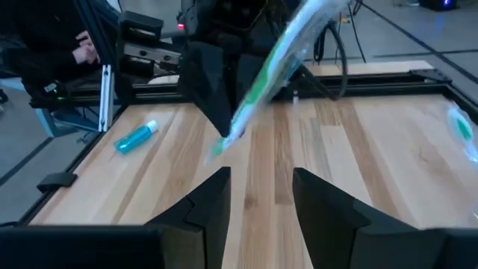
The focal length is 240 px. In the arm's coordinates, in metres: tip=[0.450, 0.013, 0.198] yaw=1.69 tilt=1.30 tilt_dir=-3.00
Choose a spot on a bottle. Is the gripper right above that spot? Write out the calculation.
Bottle: at (142, 134)
Going straight down, the gripper lands: below the image
Error right in the image ≈ -0.224 m
Error up in the image ≈ 0.315 m
Image right, in the arm's axes = (cos(yaw), sin(yaw)) = (cos(1.69), sin(1.69)) = (-0.119, 0.993)
Image up, in the arm's axes = (-sin(yaw), cos(yaw)) = (-0.993, -0.119)
Move = error right * image right + error up * image up = -0.224 * (-0.119, 0.993) + 0.315 * (-0.993, -0.119) = (-0.286, -0.260) m
Goal = tip + move = (0.450, 0.013) + (-0.286, -0.260) = (0.164, -0.247) m
Distance to move = sqrt((-0.286)^2 + (-0.260)^2) = 0.387 m
Lined up (within 0.02 m)? 0.387 >= 0.02, so no
